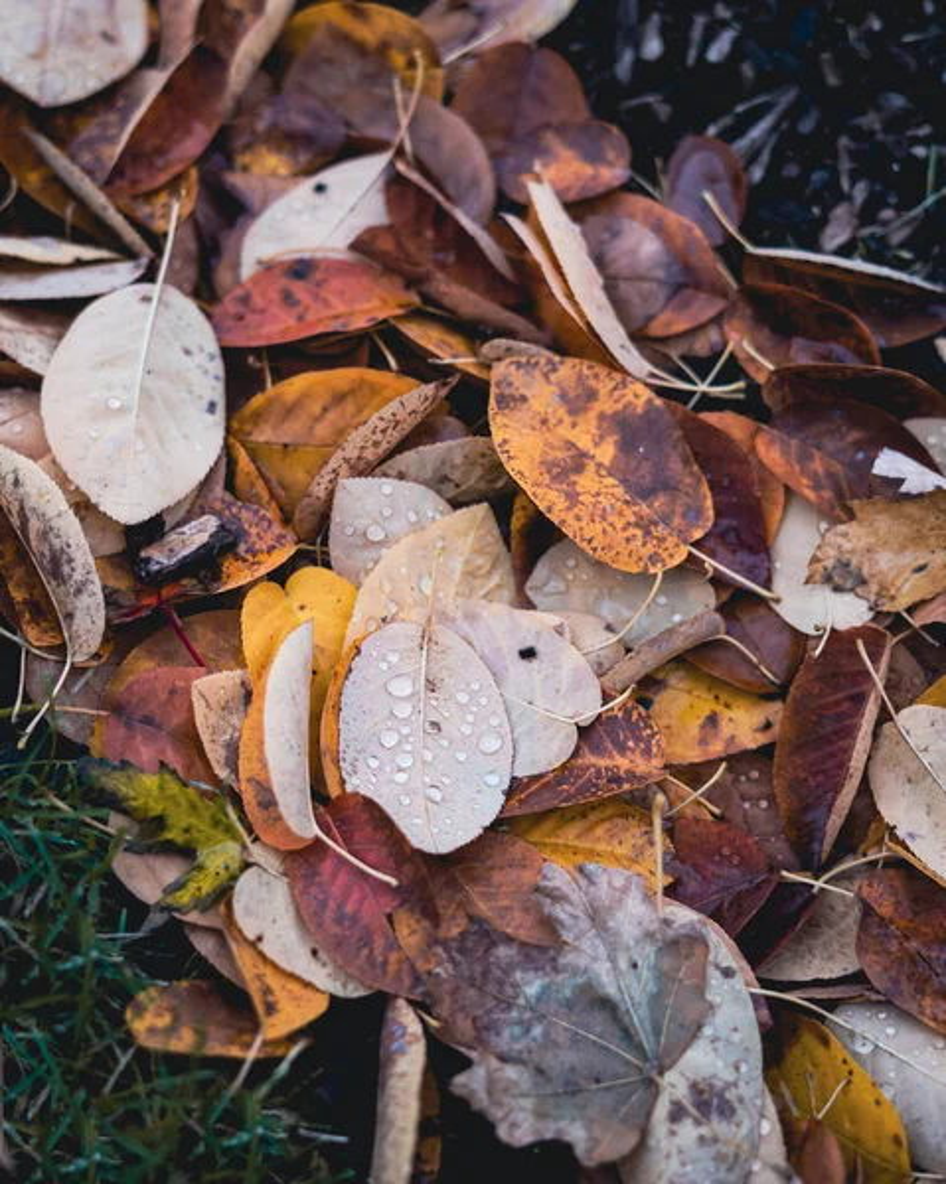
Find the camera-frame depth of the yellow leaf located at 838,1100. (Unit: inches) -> 15.5
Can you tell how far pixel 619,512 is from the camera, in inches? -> 16.9
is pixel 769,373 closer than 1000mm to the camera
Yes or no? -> Yes.
